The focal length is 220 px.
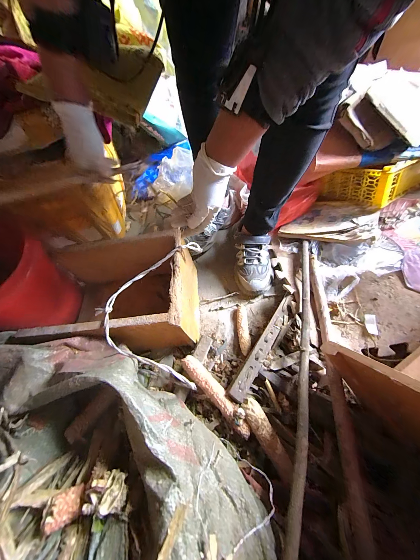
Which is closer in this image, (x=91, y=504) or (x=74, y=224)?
(x=91, y=504)

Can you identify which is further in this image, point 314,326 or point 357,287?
point 357,287

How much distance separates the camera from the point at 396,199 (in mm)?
638

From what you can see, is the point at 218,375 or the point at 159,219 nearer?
the point at 218,375

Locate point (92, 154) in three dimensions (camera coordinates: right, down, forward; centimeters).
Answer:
(-20.6, -22.0, 38.8)

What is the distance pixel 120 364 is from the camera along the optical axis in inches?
12.37

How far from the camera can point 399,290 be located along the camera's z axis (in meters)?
0.54

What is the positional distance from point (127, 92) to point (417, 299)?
757mm

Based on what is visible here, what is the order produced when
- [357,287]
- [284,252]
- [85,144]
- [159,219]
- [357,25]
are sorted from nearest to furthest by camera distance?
1. [357,25]
2. [85,144]
3. [357,287]
4. [284,252]
5. [159,219]

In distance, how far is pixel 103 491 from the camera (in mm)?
242

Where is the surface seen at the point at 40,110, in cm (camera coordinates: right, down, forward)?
(-32.4, -32.4, 42.4)

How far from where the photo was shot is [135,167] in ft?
1.70

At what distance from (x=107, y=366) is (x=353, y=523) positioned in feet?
1.37

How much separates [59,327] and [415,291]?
788 mm

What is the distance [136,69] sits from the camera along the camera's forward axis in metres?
0.40

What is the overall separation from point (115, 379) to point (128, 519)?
0.467ft

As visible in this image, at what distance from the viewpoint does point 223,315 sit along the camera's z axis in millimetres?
597

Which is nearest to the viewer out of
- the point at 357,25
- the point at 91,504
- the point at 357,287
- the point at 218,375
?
the point at 357,25

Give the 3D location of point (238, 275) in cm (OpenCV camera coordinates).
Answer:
(8.3, -1.2, 63.3)

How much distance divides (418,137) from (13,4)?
128.6cm

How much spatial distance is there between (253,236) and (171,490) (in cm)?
52.3

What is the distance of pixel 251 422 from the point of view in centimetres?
39.3

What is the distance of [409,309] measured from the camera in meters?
0.52
